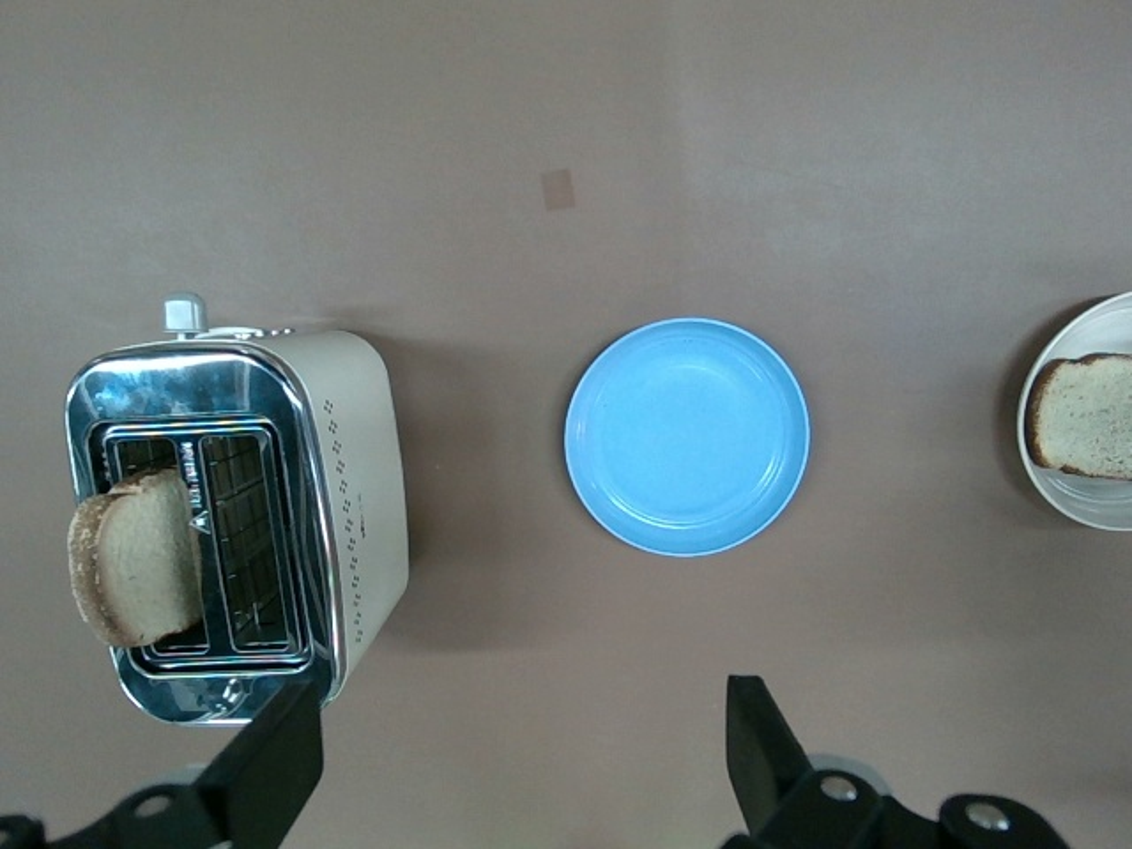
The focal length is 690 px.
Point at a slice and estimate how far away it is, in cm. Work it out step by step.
Pixel: (131, 540)
Endpoints: (119, 483), (149, 643)
Span in the image = √((149 − 119)² + (643 − 483)²) = 163 px
Physical span ≈ 9.7 cm
Distance = focal length × physical span / span in the image = 690 × 9.7 / 163 = 41.1 cm
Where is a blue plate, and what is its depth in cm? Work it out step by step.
Pixel: (685, 420)
Endpoints: (566, 437), (809, 437)
Span in the image = 809 − 566 = 243 px
Physical span ≈ 19.8 cm
Distance = focal length × physical span / span in the image = 690 × 19.8 / 243 = 56.2 cm
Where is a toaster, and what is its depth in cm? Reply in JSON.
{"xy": [273, 423], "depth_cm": 40.0}
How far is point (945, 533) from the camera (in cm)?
59.3
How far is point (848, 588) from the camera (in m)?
0.605
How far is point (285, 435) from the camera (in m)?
0.403
